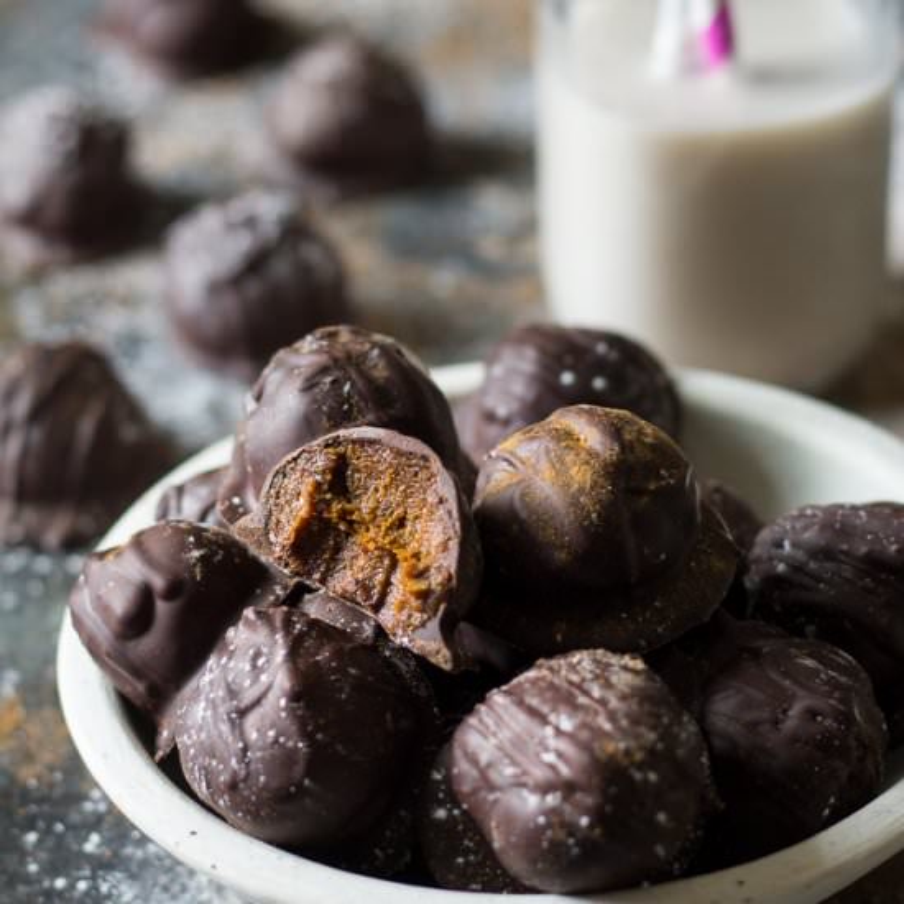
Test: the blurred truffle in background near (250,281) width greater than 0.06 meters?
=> No
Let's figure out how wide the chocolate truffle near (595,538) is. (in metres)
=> Close to 0.032 meters.
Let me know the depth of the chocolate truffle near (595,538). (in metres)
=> About 0.303 meters.
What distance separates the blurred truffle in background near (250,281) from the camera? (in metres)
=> Depth: 0.495 meters.
